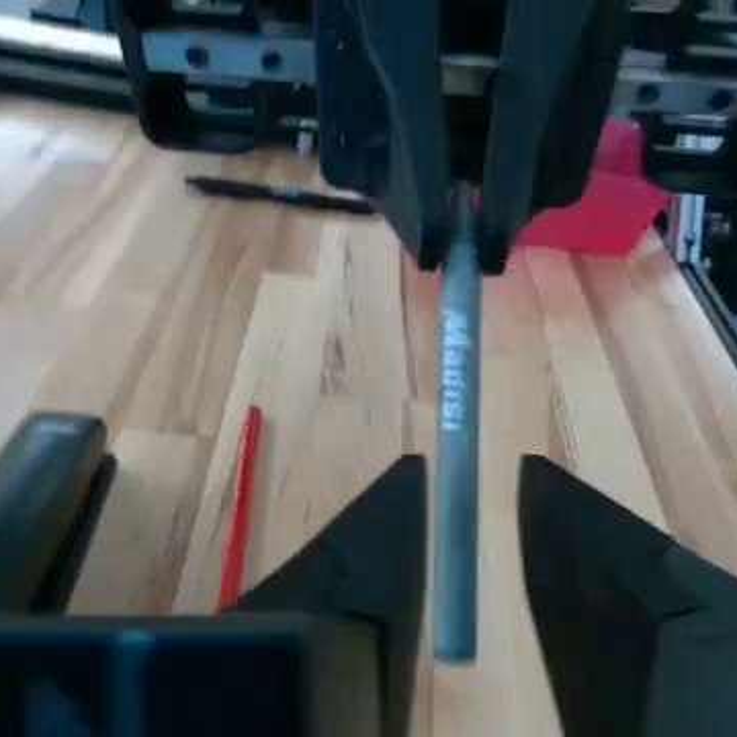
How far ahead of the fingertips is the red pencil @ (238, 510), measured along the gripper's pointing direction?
6.0 inches
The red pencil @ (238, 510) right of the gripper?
Nope
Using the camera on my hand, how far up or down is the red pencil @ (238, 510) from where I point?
3.9 inches down
